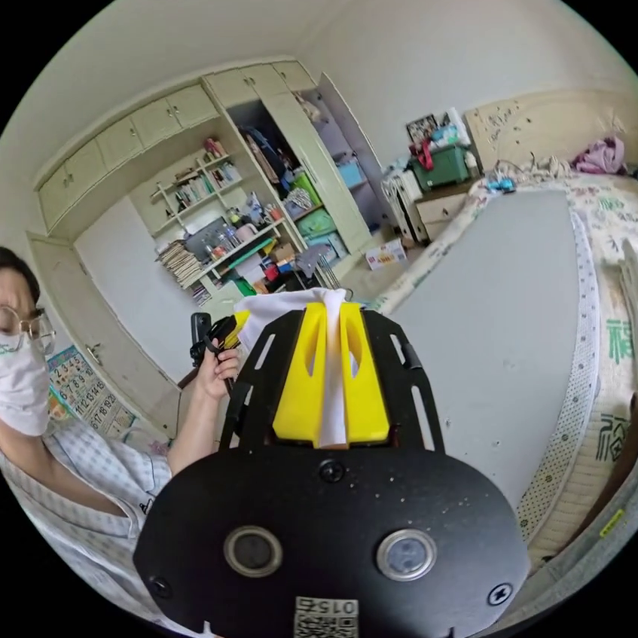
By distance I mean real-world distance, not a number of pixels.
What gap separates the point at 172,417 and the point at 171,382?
2.420 ft

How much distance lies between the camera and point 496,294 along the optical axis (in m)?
0.415

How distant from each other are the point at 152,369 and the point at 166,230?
168.4cm

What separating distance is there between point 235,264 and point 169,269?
0.669m

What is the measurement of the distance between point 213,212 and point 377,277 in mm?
2097

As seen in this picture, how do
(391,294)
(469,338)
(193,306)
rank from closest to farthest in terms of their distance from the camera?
1. (469,338)
2. (391,294)
3. (193,306)

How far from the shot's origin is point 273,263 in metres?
2.524

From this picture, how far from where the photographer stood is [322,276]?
2409mm

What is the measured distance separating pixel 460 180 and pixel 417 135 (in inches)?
31.60

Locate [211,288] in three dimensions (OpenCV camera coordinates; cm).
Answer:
(-110.5, -30.2, 200.2)

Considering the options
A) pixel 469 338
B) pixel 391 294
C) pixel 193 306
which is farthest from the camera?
pixel 193 306

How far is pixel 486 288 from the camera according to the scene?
452mm

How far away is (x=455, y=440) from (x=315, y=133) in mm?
3006

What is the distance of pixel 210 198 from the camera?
210.5 cm

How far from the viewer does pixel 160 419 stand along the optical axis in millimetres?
1621

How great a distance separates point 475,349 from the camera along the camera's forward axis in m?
0.354

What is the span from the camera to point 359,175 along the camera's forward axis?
2469 millimetres

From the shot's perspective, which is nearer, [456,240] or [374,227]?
[456,240]

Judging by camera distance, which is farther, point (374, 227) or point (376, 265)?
point (374, 227)

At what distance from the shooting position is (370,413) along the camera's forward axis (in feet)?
0.212

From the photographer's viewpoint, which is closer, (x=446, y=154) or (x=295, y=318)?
(x=295, y=318)

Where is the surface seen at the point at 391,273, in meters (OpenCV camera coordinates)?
(0.729, -0.460, 2.021)

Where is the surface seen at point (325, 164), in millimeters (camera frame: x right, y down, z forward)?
(60, -1868, 2158)
